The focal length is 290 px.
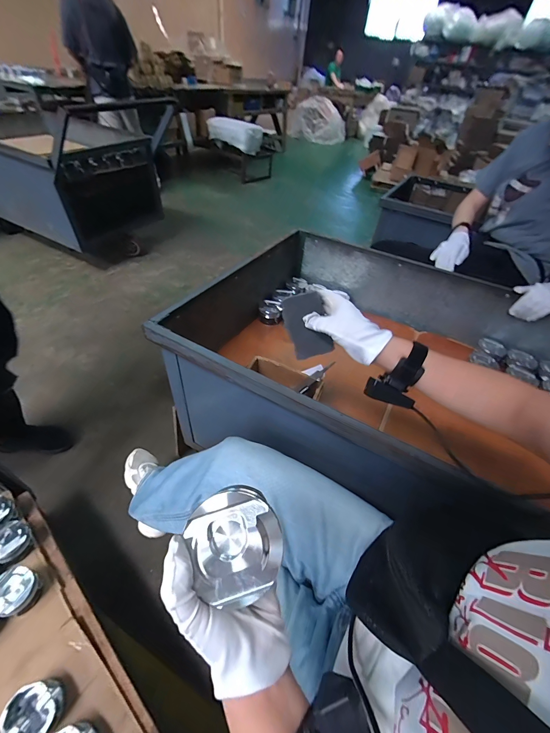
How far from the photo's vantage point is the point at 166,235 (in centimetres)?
211.4

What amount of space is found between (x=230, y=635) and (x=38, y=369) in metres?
1.546

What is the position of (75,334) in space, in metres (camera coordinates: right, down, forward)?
(-1.006, -0.163, 1.486)

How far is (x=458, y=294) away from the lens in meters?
0.932

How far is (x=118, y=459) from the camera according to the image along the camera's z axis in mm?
1230

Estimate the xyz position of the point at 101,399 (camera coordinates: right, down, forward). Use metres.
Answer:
(-0.723, 0.138, 1.229)

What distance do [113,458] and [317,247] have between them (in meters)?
1.169

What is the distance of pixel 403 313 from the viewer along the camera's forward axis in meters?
1.073

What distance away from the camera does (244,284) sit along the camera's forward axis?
2.970 ft

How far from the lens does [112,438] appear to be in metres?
1.213

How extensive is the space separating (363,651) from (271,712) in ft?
0.450

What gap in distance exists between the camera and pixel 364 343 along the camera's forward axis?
414mm

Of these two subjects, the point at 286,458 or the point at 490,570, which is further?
the point at 286,458

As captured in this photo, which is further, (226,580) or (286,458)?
(286,458)

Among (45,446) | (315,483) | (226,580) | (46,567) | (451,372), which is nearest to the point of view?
(226,580)

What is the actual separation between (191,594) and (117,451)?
1180 millimetres

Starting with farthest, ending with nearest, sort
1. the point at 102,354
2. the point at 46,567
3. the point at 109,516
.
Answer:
the point at 102,354, the point at 109,516, the point at 46,567

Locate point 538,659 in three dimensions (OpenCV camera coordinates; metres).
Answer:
(0.164, 0.182, 0.183)

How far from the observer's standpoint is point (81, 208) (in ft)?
5.543

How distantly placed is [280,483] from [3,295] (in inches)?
76.88

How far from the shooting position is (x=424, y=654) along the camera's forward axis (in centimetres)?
21.0

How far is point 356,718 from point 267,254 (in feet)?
3.131

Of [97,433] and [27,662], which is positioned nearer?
[27,662]
